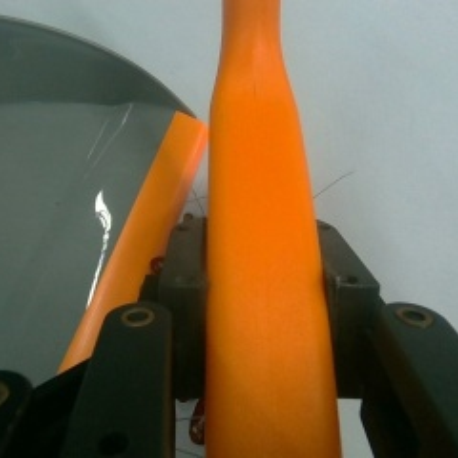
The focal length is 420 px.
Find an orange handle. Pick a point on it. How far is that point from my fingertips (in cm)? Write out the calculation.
Where the fingertips would meet: at (245, 252), depth ≈ 11.2 cm
Orange handle: at (271, 405), depth ≈ 6.8 cm
Ahead = object depth − fingertip depth = 6.8 − 11.2 = -4.4 cm
Right of the fingertips ≈ 0.1 cm
Down from the fingertips ≈ 2.3 cm
Distance = √(ahead² + right² + down²) = √((-4.4)² + 0.1² + 2.3²) = 5.0 cm
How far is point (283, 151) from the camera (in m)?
0.096
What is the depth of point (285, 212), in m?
0.088
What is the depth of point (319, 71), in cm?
20.2
